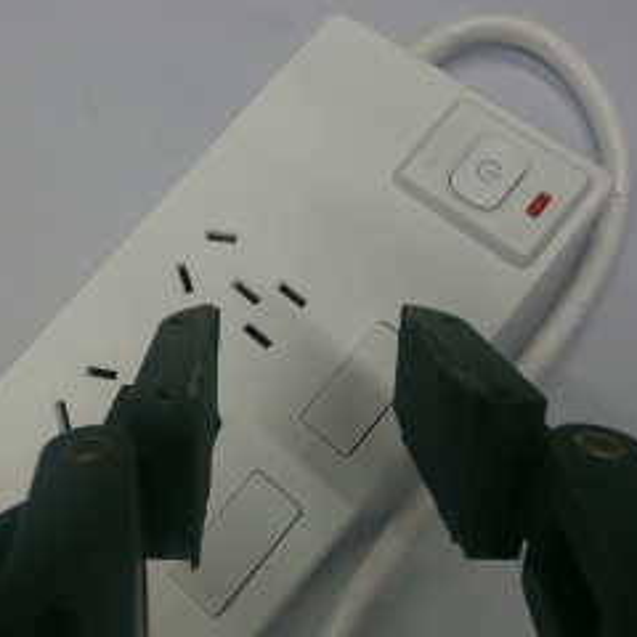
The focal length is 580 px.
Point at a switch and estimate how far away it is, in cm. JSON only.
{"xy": [489, 171], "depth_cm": 13.6}
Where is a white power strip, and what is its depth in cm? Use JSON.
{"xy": [375, 197], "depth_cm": 14.1}
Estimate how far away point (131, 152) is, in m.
0.183
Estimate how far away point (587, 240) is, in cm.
15.4
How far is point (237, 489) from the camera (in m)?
0.129
